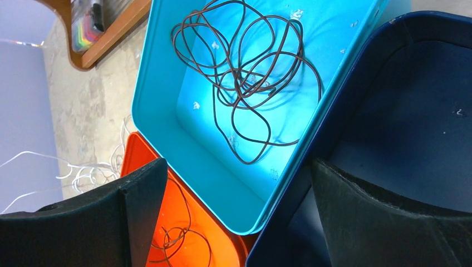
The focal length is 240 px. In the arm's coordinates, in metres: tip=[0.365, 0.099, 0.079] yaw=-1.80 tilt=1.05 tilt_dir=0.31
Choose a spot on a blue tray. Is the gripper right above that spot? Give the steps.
Blue tray: pixel (238, 188)
Going straight down, the gripper lands at: (291, 153)
Gap right in the picture ≈ -0.047 m
Gap up in the picture ≈ -0.036 m
Picture right, in the arm's axes = (cos(yaw), sin(yaw)) = (cos(-1.80), sin(-1.80)) = (-0.227, -0.974)
Picture up, in the arm's axes = (-sin(yaw), cos(yaw)) = (0.974, -0.227)
Move = gap right × picture right + gap up × picture up = -0.047 × (-0.227, -0.974) + (-0.036) × (0.974, -0.227) = (-0.024, 0.054) m
Target = tip + move = (0.365, 0.099) + (-0.024, 0.054) = (0.341, 0.153) m
Distance to move = √((-0.024)² + 0.054²) = 0.059 m
Lined up (within 0.02 m)? 0.059 ≥ 0.02, so no
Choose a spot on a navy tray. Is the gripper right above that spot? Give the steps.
Navy tray: pixel (398, 144)
Going straight down, the gripper lands at: (291, 153)
Gap right in the picture ≈ 0.075 m
Gap up in the picture ≈ 0.011 m
Picture right, in the arm's axes = (cos(yaw), sin(yaw)) = (cos(-1.80), sin(-1.80)) = (-0.227, -0.974)
Picture up, in the arm's axes = (-sin(yaw), cos(yaw)) = (0.974, -0.227)
Move = gap right × picture right + gap up × picture up = 0.075 × (-0.227, -0.974) + 0.011 × (0.974, -0.227) = (-0.006, -0.076) m
Target = tip + move = (0.365, 0.099) + (-0.006, -0.076) = (0.359, 0.023) m
Distance to move = √((-0.006)² + (-0.076)²) = 0.076 m
Lined up (within 0.02 m)? 0.076 ≥ 0.02, so no
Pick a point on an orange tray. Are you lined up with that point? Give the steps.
Orange tray: pixel (138, 148)
Going straight down, the gripper lands at: (291, 153)
Gap right in the picture ≈ -0.174 m
Gap up in the picture ≈ -0.005 m (as if seen from straight overhead; perspective puts the point's pixel above the landing spot)
Picture right, in the arm's axes = (cos(yaw), sin(yaw)) = (cos(-1.80), sin(-1.80)) = (-0.227, -0.974)
Picture up, in the arm's axes = (-sin(yaw), cos(yaw)) = (0.974, -0.227)
Move = gap right × picture right + gap up × picture up = -0.174 × (-0.227, -0.974) + (-0.005) × (0.974, -0.227) = (0.035, 0.171) m
Target = tip + move = (0.365, 0.099) + (0.035, 0.171) = (0.400, 0.270) m
Distance to move = √(0.035² + 0.171²) = 0.175 m
Lined up (within 0.02 m)? 0.175 ≥ 0.02, so no
